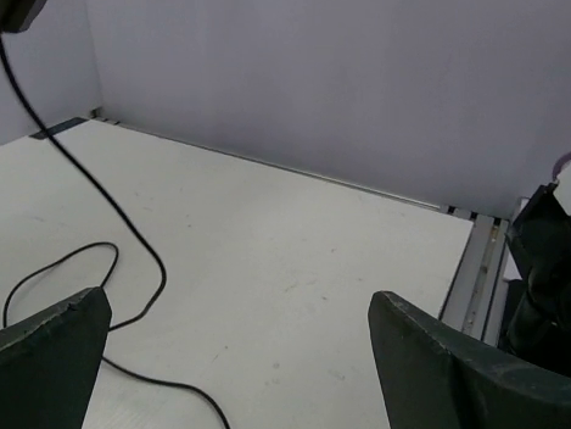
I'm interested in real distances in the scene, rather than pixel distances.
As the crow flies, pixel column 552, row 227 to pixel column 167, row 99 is 0.67 m.
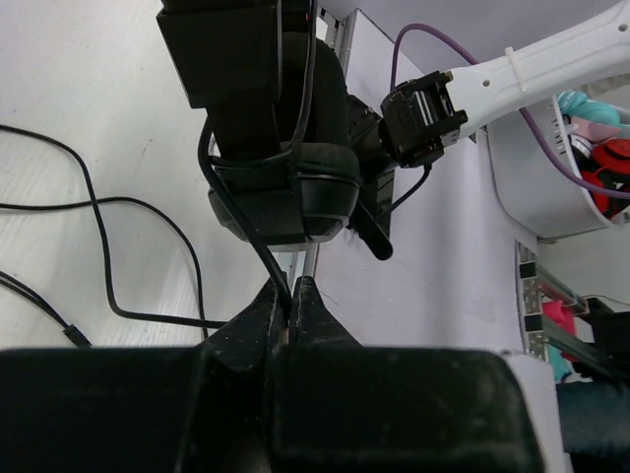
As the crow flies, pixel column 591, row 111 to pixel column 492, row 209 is 0.27 m.
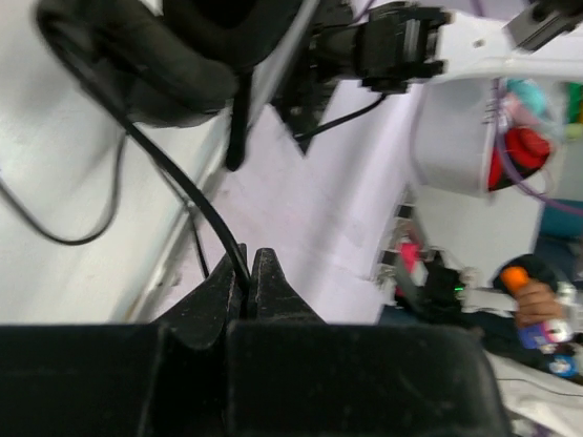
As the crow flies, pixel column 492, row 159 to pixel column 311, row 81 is 0.48 m.
